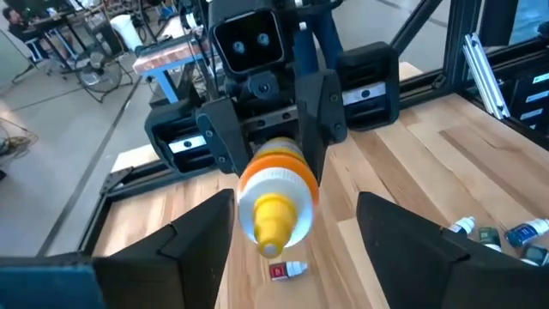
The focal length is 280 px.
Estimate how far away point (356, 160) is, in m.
0.476
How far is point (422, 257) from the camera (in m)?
0.069
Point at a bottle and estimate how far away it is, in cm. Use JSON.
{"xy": [277, 189], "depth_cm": 10.1}
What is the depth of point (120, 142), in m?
2.714
